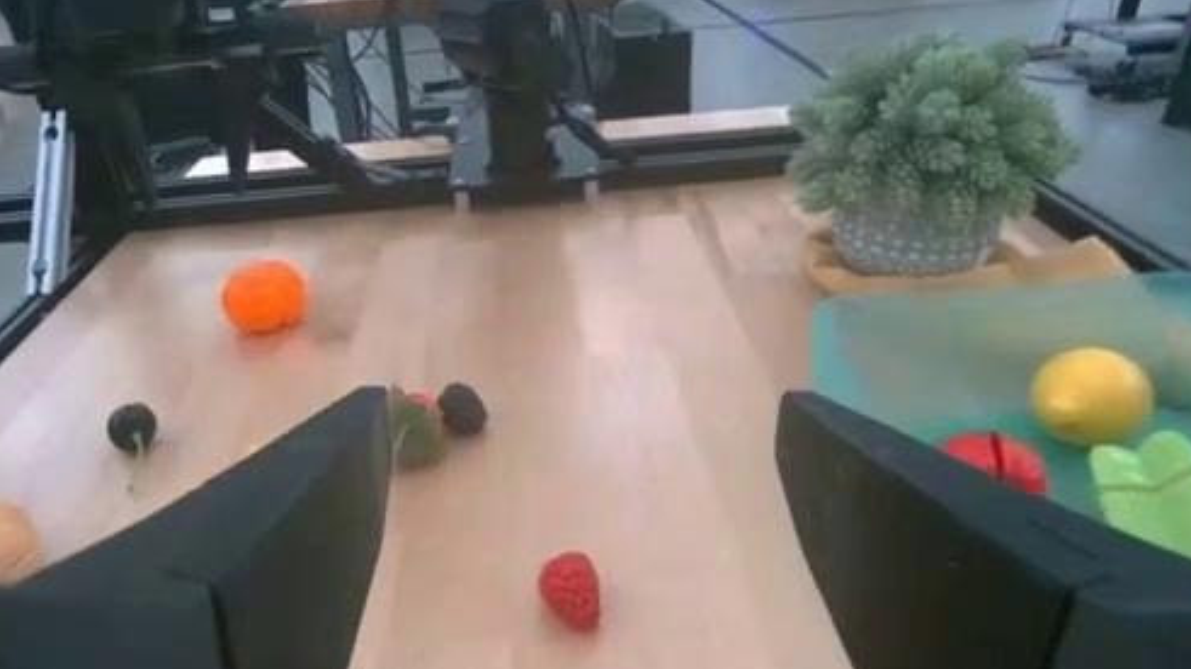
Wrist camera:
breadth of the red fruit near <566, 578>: 2.3 cm.
